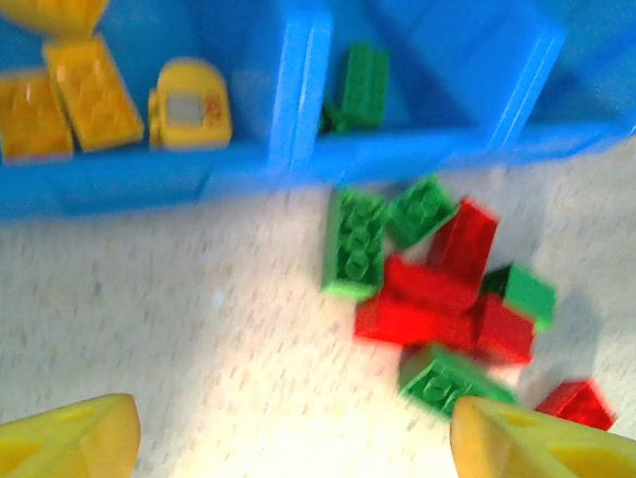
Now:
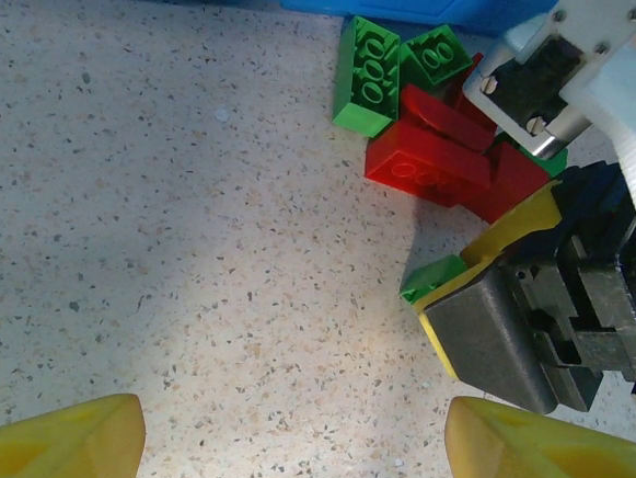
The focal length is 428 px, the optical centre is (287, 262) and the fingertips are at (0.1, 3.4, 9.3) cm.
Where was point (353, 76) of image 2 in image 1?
[339, 249]
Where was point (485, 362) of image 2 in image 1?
out of view
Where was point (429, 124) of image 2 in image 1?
[410, 294]
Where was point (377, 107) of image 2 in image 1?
[361, 280]
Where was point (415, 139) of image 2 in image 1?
[396, 315]
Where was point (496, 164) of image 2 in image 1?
[479, 321]
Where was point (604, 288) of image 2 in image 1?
out of view
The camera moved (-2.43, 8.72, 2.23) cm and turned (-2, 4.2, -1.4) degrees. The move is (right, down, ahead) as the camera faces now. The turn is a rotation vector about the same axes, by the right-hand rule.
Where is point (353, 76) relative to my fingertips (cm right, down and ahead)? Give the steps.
In image 1: (339, 249)
Lens distortion: small
With the camera's turn undone = (339, 249) rotated by (2, -4.2, 1.4) degrees = (308, 235)
Shift in y = 235 − 76 = 159 px
Pixels from centre = 235 − 262 = -27 px
Depth = (focal length × move down − pixels from centre × move ahead) ÷ shift = (428 × 8.72 − (-27) × 2.23) ÷ 159 = (3732.16 − (-60.21)) ÷ 159 = 3792.37 ÷ 159 = 23.9 cm
Right of the camera = (x − centre x) × depth ÷ focal length = (353 − 287) × 23.9 ÷ 428 = 3.7 cm
Down from the camera = (y − centre y) × depth ÷ focal length = (76 − 262) × 23.9 ÷ 428 = -10.4 cm
From the fingertips = (right, down, depth) − fingertips = (3.7, -10.4, 23.9) − (0.1, 3.4, 9.3) = (3.6, -13.8, 14.6) cm
Between the fingers? no
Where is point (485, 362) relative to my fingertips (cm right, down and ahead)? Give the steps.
In image 1: out of view, so can't triangulate
Depth by eye ≈ 16.2 cm
Right of the camera = (x − centre x) × depth ÷ focal length = (485 − 287) × 16.2 ÷ 428 = 7.5 cm
Down from the camera = (y − centre y) × depth ÷ focal length = (362 − 262) × 16.2 ÷ 428 = 3.8 cm
From the fingertips = (right, down, depth) − fingertips = (7.5, 3.8, 16.2) − (0.1, 3.4, 9.3) = (7.4, 0.4, 6.9) cm
Between the fingers? no
